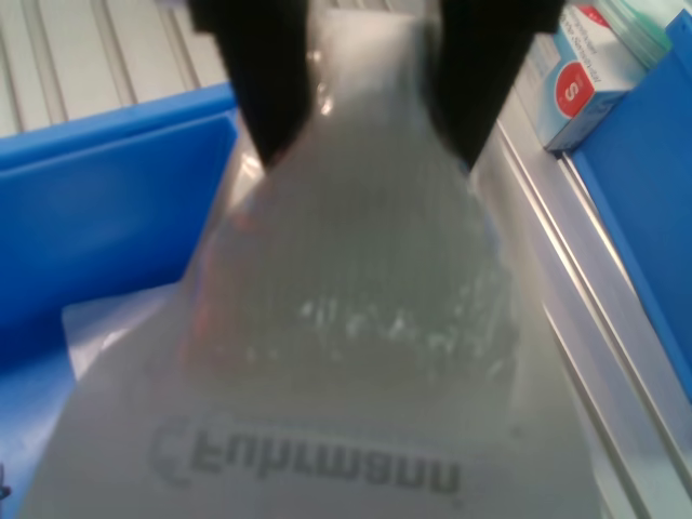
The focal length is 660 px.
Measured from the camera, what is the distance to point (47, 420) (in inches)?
11.61

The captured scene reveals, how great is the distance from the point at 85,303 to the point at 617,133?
34.6 centimetres

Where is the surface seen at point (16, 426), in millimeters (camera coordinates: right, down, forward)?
(-144, 76, 291)

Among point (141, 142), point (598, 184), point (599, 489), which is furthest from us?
point (598, 184)

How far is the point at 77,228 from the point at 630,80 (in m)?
0.356

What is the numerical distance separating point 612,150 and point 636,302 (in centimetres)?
10.2

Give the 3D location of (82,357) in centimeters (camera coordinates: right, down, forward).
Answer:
(-12.4, 4.9, 31.1)

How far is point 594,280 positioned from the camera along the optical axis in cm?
43.3

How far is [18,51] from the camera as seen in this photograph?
0.386 meters

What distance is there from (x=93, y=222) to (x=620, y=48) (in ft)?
1.191

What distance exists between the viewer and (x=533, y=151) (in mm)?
471

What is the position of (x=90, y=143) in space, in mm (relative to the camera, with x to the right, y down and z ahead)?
(-90, -38, 232)

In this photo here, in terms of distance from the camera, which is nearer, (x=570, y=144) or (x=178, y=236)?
(x=178, y=236)

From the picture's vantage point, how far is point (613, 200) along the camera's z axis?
45.2 cm

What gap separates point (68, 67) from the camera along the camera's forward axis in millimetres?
391

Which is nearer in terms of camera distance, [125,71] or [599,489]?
[599,489]

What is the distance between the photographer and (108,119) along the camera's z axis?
0.235m

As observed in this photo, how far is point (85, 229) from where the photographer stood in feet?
0.892

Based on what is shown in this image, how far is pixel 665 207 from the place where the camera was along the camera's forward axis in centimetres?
41.2

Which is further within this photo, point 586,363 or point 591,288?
point 591,288

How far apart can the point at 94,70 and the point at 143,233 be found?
0.152 meters

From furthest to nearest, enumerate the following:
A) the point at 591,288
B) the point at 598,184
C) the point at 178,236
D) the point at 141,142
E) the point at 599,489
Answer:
the point at 598,184, the point at 591,288, the point at 599,489, the point at 178,236, the point at 141,142

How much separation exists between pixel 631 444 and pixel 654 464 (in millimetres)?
17
